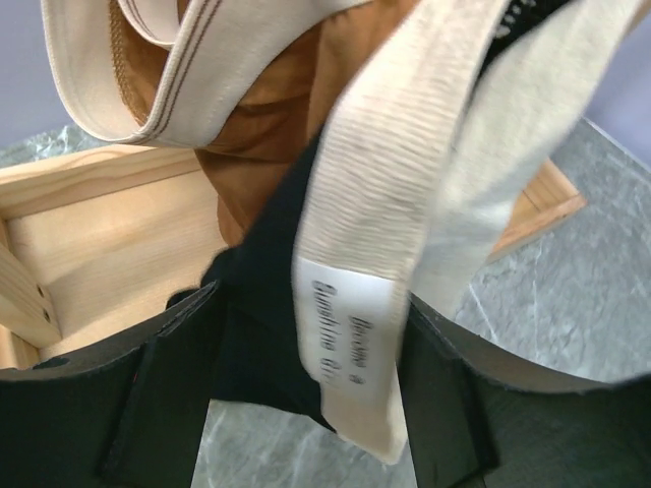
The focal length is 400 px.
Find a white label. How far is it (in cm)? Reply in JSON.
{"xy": [349, 334], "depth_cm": 12.9}
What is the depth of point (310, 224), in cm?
11.9
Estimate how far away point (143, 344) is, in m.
0.087
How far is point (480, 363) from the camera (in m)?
0.078
